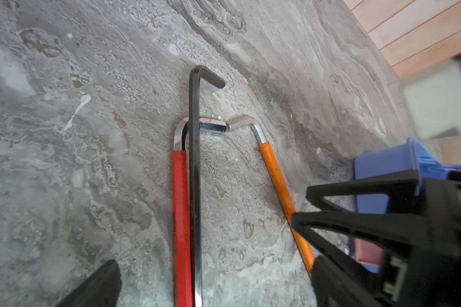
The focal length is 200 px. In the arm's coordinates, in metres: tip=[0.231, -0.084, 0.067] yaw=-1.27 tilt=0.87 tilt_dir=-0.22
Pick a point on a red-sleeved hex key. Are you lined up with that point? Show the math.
Red-sleeved hex key: pixel (180, 219)
Where the gripper would land if lowered straight down: (174, 252)
Offset right in the picture ≈ 0.002 m
Offset up in the picture ≈ 0.021 m
Picture right, in the arm's axes = (cos(yaw), sin(yaw)) = (cos(-1.27), sin(-1.27)) = (0.296, -0.955)
Picture up, in the arm's axes = (-sin(yaw), cos(yaw)) = (0.955, 0.296)
Move = offset right × picture right + offset up × picture up = 0.002 × (0.296, -0.955) + 0.021 × (0.955, 0.296) = (0.021, 0.004) m
New position = tip + move = (0.231, -0.084) + (0.021, 0.004) = (0.252, -0.080) m
Distance to move = √(0.021² + 0.004²) = 0.021 m
Lined up (within 0.02 m)? 0.021 ≥ 0.02, so no
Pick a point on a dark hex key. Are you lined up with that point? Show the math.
Dark hex key: pixel (195, 158)
Where the gripper would land if lowered straight down: (174, 252)
Offset right in the picture ≈ 0.011 m
Offset up in the picture ≈ 0.063 m
Picture right, in the arm's axes = (cos(yaw), sin(yaw)) = (cos(-1.27), sin(-1.27)) = (0.296, -0.955)
Picture up, in the arm's axes = (-sin(yaw), cos(yaw)) = (0.955, 0.296)
Move = offset right × picture right + offset up × picture up = 0.011 × (0.296, -0.955) + 0.063 × (0.955, 0.296) = (0.063, 0.008) m
New position = tip + move = (0.231, -0.084) + (0.063, 0.008) = (0.294, -0.076) m
Distance to move = √(0.063² + 0.008²) = 0.064 m
Lined up (within 0.02 m)? 0.064 ≥ 0.02, so no
